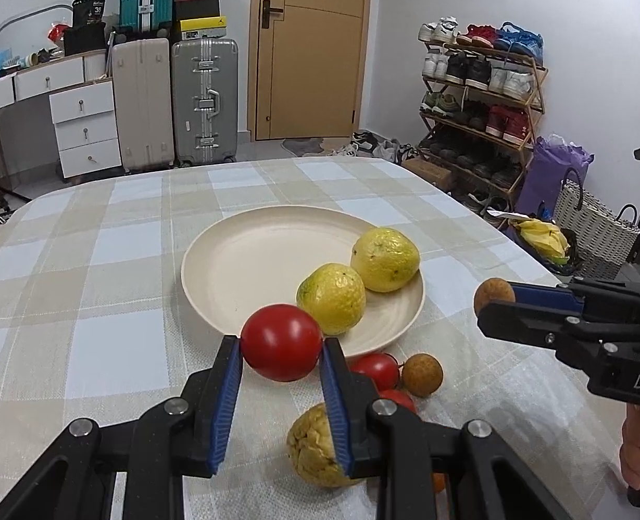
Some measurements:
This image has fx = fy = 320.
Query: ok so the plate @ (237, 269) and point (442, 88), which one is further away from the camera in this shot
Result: Point (442, 88)
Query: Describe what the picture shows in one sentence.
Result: A gripper holds a round tomato-like item above a checked tablecloth, near a plate with two yellow fruits, while another gripper reaches in from the right and suitcases and a shoe rack stand in the background.
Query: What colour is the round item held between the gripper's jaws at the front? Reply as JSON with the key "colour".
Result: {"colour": "red"}
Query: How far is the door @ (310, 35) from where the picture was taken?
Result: ~252 centimeters
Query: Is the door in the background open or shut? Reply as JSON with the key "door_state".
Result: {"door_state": "shut"}
